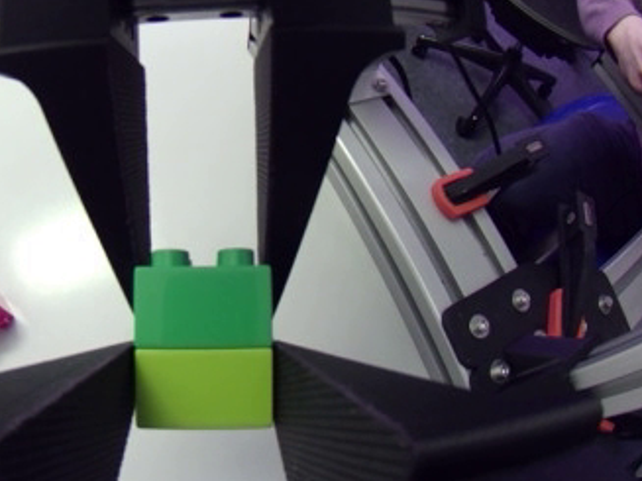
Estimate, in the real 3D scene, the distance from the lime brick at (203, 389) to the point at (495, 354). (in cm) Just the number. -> 20.2
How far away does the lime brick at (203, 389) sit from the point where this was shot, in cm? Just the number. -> 9.5
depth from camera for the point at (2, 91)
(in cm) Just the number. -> 30.3
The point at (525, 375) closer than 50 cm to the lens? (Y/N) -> Y.
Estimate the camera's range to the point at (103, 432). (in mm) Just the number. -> 68
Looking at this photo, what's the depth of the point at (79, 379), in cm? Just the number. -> 6.0
